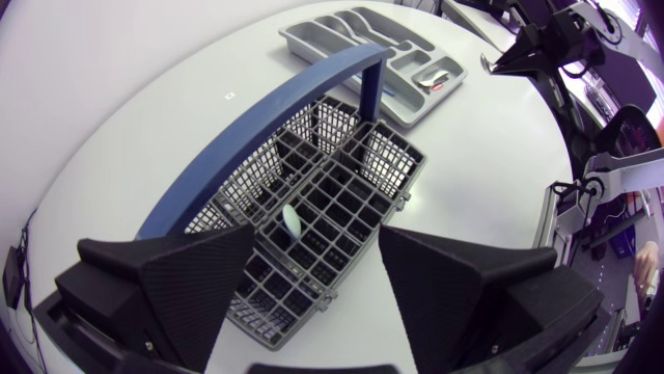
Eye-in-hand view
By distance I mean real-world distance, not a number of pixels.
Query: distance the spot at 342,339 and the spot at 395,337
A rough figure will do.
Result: ~7 cm
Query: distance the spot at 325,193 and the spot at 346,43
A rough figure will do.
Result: ~38 cm
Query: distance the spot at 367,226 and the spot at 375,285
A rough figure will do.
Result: ~13 cm
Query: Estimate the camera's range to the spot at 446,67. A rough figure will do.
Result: ~47 cm
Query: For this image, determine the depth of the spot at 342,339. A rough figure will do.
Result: ~23 cm
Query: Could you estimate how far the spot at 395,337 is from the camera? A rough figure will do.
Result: ~22 cm
